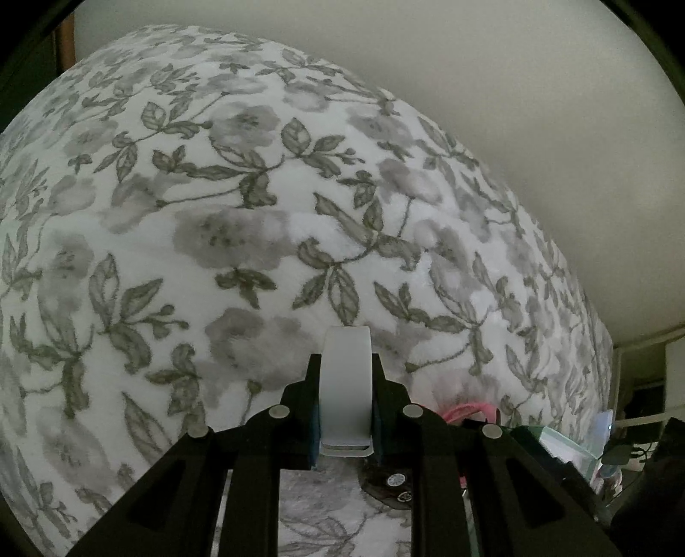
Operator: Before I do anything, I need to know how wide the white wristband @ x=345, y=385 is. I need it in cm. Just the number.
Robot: 1.9
